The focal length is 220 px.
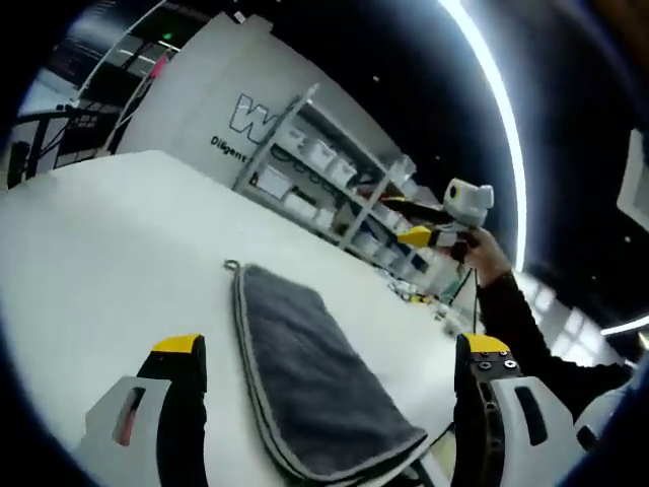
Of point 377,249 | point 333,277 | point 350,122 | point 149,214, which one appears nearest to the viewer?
point 149,214

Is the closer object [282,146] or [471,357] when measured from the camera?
[471,357]

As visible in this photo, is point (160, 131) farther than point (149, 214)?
Yes

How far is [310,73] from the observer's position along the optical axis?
7.752 feet

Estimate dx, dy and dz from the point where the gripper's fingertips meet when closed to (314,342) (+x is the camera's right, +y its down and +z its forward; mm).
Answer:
(-17, 87, 151)

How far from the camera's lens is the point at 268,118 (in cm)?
244.5

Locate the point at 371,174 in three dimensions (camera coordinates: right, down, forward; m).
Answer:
(0.680, -1.091, 3.260)

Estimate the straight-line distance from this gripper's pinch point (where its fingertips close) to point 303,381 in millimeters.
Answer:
121

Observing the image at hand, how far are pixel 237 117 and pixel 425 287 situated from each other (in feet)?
16.715

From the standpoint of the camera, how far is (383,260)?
364.8 centimetres

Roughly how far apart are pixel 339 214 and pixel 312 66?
2404 millimetres

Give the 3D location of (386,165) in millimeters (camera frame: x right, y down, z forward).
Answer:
(857, -1135, 2966)

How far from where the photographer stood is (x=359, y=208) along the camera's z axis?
3.550 m

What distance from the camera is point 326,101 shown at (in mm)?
2665

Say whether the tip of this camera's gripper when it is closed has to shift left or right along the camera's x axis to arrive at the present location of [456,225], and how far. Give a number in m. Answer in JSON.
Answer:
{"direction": "right", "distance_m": 0.222}

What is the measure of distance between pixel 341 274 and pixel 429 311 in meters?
0.857

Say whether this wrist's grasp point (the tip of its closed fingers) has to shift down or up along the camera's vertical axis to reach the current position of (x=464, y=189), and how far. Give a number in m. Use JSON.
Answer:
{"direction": "up", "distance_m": 0.140}

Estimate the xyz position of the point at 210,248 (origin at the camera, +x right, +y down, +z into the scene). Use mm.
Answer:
(-226, 10, 366)

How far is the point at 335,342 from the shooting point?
0.995ft

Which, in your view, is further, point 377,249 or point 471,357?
point 377,249

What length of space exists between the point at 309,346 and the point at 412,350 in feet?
1.239

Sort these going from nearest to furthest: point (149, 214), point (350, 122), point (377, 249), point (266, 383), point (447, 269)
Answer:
1. point (266, 383)
2. point (149, 214)
3. point (350, 122)
4. point (377, 249)
5. point (447, 269)

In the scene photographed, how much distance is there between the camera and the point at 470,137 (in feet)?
7.368

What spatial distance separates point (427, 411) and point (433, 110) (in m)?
3.119

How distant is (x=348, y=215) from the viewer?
355.9 centimetres

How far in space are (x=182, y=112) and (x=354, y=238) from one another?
10.374 feet

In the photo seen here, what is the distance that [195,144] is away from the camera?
2.138 metres
